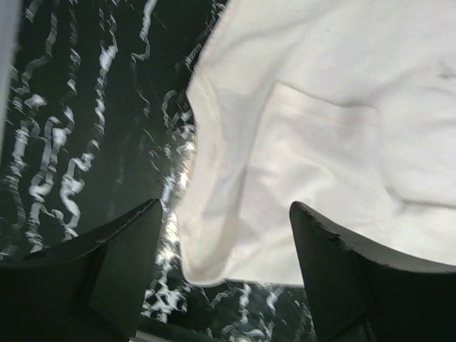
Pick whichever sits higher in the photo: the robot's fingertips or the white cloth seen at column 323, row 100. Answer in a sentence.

The white cloth seen at column 323, row 100 is higher in the photo.

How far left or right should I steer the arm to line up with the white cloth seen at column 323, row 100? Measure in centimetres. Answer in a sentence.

The side offset from the fingertips to the white cloth seen at column 323, row 100 works out to 10.3 centimetres to the right.

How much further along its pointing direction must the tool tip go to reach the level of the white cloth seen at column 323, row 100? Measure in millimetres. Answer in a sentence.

Ignoring sideways offset, the white cloth seen at column 323, row 100 is ahead of the fingertips along the approach axis by 174 millimetres.

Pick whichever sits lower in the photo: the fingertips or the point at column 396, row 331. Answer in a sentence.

In the photo, the point at column 396, row 331 appears lower than the fingertips.

